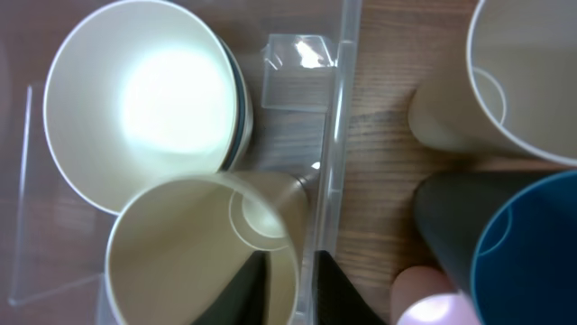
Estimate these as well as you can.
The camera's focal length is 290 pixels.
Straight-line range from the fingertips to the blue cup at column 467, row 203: 0.108 m.
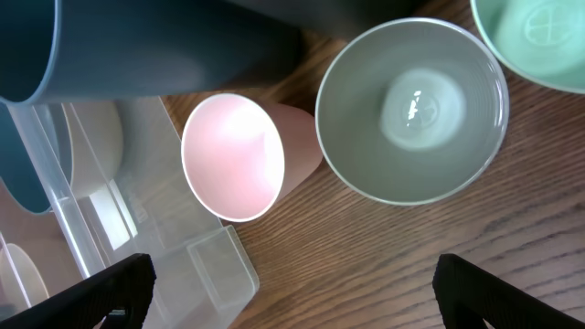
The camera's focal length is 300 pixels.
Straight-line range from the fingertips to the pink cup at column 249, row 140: 0.140 m.
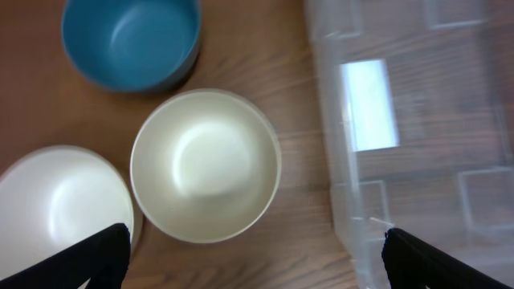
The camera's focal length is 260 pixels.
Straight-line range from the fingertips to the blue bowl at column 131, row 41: 0.382 m.
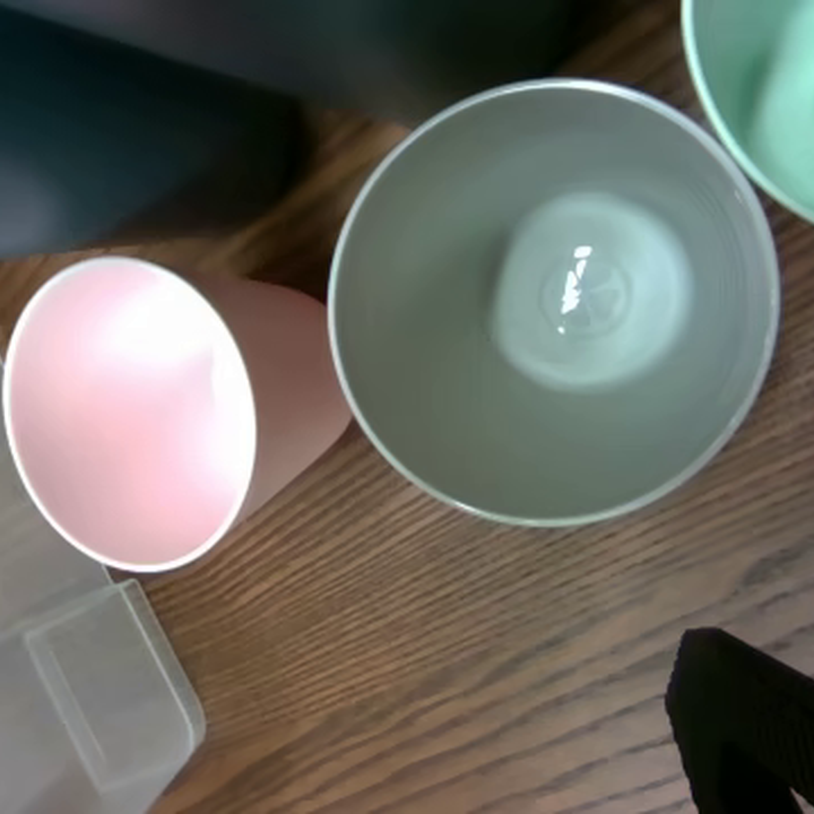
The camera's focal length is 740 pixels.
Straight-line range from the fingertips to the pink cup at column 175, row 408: 0.138 m.
